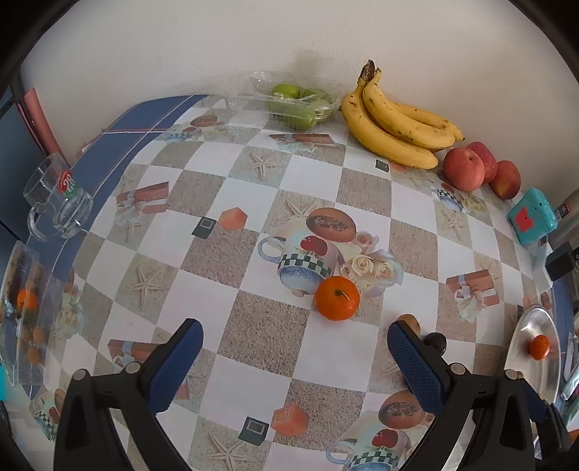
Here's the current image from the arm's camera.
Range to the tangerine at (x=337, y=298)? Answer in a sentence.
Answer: It's about 17.2 centimetres away.
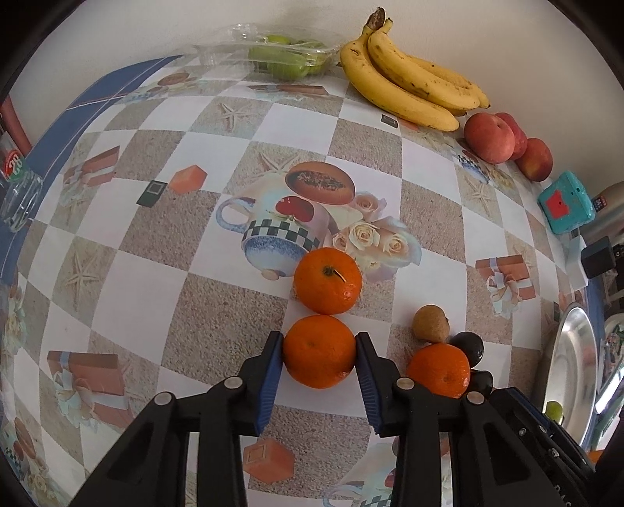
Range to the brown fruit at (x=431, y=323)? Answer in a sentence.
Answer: It's about 13.1 centimetres away.
